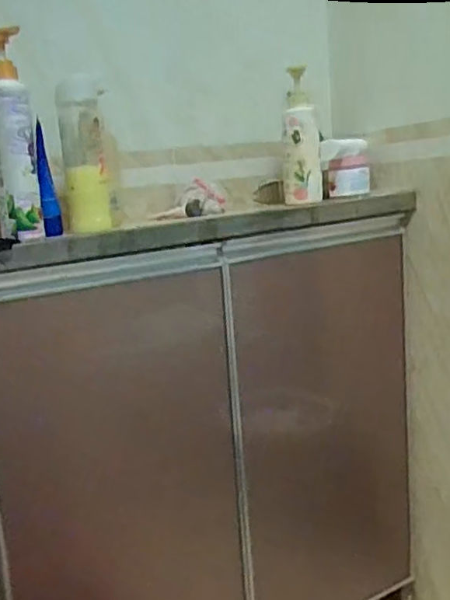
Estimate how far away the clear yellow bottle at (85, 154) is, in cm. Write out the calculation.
Opposite edges: (76, 74), (93, 232)
True size: about 22.2 cm
Size in pixels = sqrt((93 - 76)^2 + (232 - 74)^2) = 159 px
Focal length: about 620 px
Depth = focal length * true size / size in pixels = 620 * 22.2 / 159 = 86.6 cm
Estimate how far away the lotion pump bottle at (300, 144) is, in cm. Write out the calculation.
Opposite edges: (303, 65), (302, 204)
True size: about 22.6 cm
Size in pixels = sqrt((303 - 302)^2 + (204 - 65)^2) = 139 px
Depth = focal length * true size / size in pixels = 620 * 22.6 / 139 = 100.8 cm
